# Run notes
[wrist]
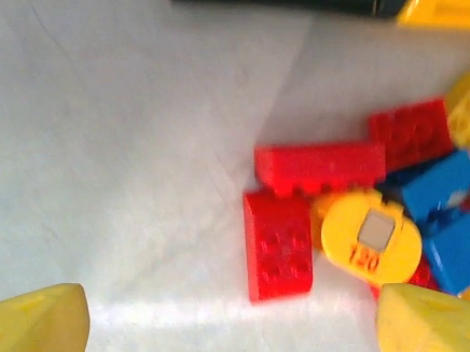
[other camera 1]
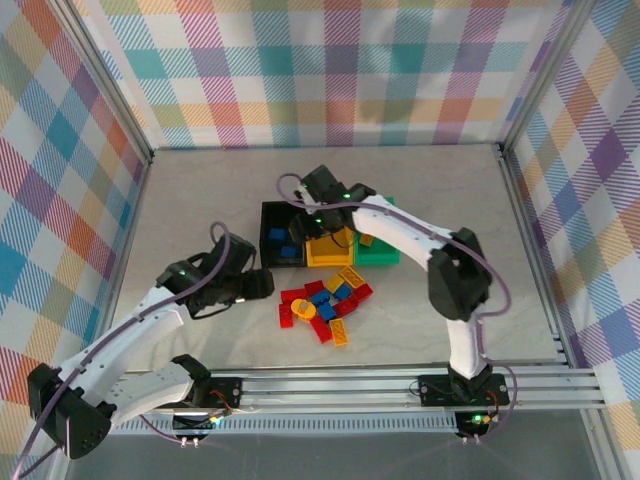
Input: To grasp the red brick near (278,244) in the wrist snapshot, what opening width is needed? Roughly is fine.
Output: approx. 34 mm
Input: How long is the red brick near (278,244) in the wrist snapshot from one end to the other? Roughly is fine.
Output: approx. 55 mm
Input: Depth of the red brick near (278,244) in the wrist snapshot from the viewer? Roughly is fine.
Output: approx. 220 mm
